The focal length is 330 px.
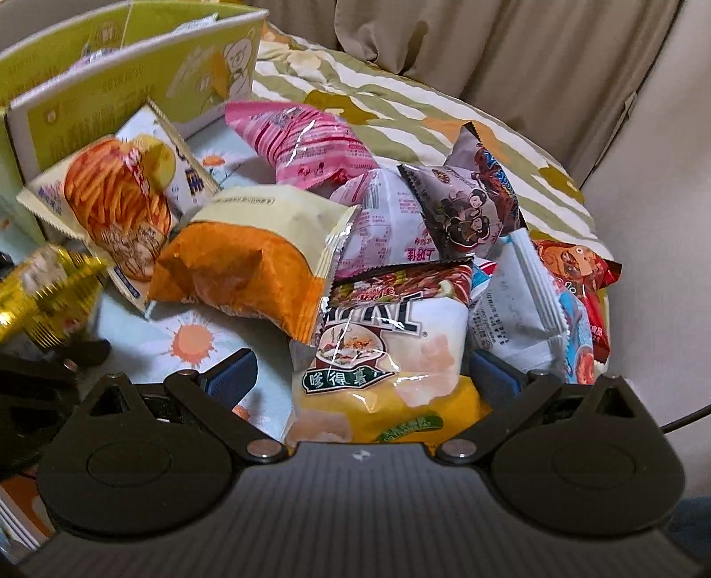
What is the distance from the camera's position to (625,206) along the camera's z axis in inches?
32.05

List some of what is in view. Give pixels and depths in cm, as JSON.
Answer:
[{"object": "striped bedcover", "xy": [422, 120], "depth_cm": 84.0}]

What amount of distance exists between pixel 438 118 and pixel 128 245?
920mm

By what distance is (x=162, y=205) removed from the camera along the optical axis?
178 millimetres

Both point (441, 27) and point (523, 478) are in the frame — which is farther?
point (441, 27)

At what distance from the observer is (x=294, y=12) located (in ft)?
3.572

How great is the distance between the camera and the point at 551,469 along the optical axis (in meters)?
0.045

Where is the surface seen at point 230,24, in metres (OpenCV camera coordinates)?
(-0.120, -0.232, 0.222)

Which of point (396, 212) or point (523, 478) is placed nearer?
point (523, 478)

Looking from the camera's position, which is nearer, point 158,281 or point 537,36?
point 158,281

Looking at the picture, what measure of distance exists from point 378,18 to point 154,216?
126.9cm

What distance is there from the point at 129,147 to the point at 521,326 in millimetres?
227

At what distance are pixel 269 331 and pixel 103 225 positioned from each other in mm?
118

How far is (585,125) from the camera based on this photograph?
3.296 ft

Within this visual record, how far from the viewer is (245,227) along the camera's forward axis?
0.490 feet

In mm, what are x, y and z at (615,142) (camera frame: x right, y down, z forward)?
(1000, -524, 935)

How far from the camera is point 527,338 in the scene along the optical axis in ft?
0.408

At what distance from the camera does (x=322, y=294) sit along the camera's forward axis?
15.1 centimetres
